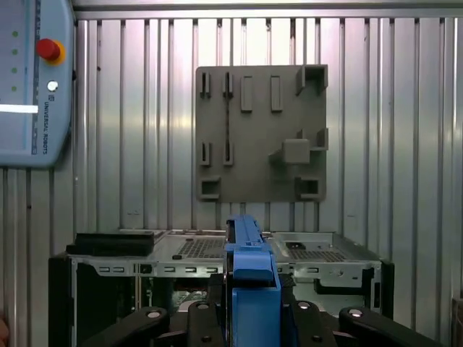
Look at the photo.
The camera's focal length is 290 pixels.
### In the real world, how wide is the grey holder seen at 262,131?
20.2 centimetres.

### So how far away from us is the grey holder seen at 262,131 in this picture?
45.9 centimetres.

